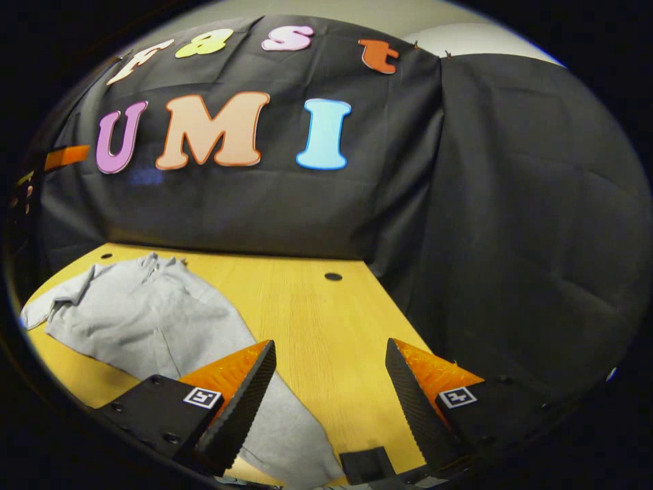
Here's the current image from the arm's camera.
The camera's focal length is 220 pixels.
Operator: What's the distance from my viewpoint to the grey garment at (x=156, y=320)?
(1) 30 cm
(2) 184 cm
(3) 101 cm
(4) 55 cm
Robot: 1
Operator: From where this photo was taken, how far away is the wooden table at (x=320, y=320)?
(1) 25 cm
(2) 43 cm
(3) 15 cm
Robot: 2
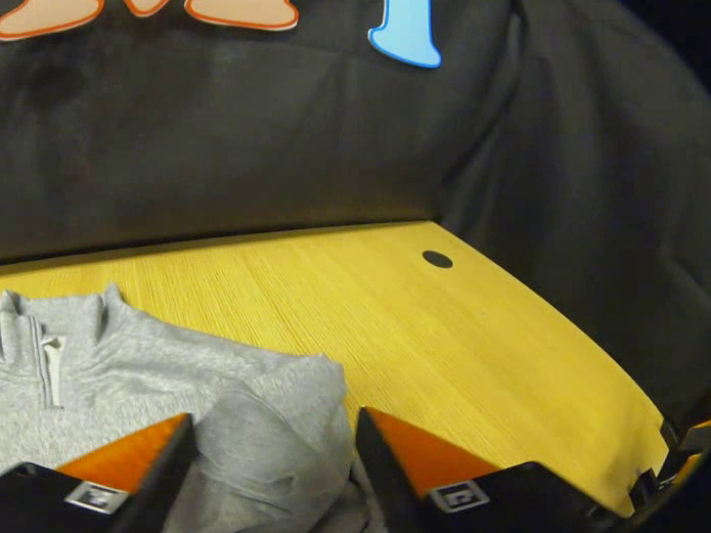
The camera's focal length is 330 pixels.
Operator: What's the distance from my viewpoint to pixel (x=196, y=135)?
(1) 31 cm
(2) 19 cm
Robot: 1
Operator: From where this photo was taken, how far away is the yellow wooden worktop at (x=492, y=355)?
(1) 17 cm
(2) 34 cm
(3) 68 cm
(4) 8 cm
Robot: 2
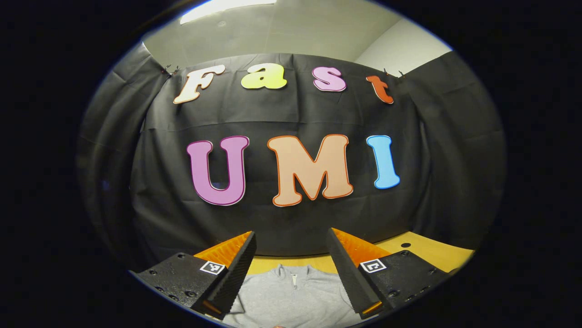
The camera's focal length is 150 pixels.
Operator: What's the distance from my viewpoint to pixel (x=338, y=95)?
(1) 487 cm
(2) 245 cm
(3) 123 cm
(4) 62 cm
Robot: 4
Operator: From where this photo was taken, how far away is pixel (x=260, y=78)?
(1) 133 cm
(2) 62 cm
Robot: 2
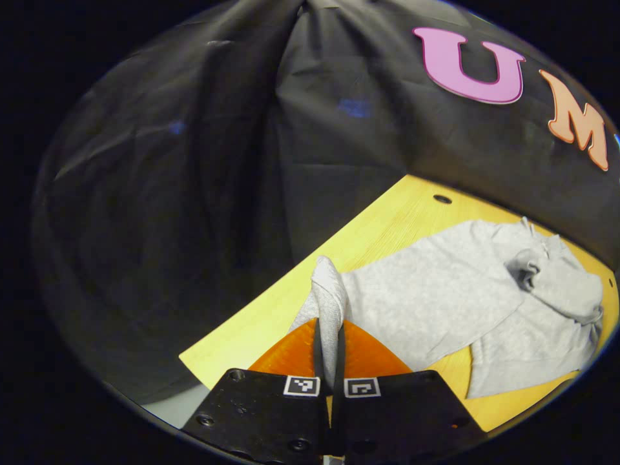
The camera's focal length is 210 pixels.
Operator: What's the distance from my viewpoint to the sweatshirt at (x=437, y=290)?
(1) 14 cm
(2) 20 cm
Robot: 2
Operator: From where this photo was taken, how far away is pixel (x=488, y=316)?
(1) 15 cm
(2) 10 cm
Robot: 1
